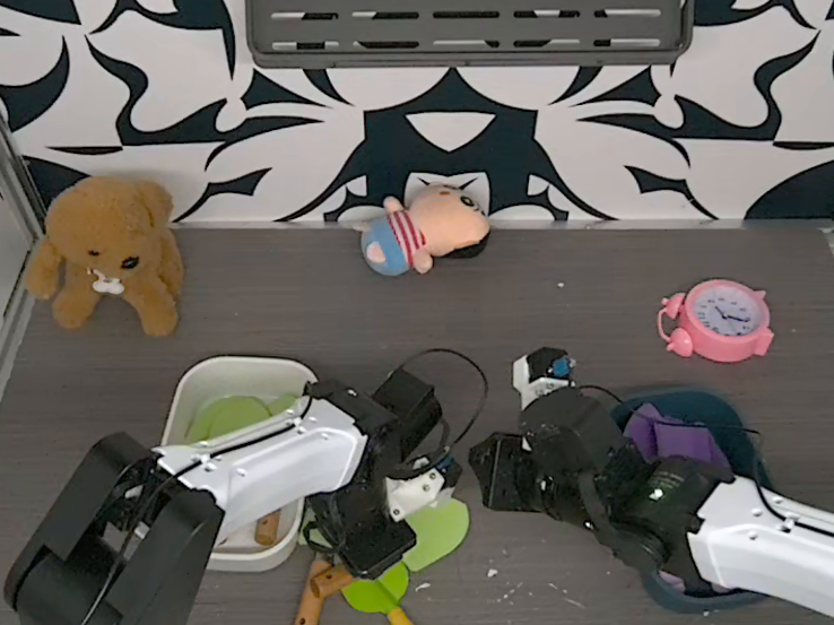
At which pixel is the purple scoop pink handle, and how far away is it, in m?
(649, 435), 0.957 m
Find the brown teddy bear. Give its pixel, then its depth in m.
(109, 235), 0.971 m
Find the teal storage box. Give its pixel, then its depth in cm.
(743, 451), 95.8 cm
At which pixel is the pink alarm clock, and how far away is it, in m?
(718, 318), 1.097 m
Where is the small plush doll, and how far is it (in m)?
(443, 220), 1.134 m
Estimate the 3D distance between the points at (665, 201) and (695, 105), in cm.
16.6
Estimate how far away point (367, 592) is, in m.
0.884
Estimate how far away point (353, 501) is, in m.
0.628
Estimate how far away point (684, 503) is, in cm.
61.5
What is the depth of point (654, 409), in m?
0.985
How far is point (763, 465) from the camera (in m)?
0.916
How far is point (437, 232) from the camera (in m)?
1.131
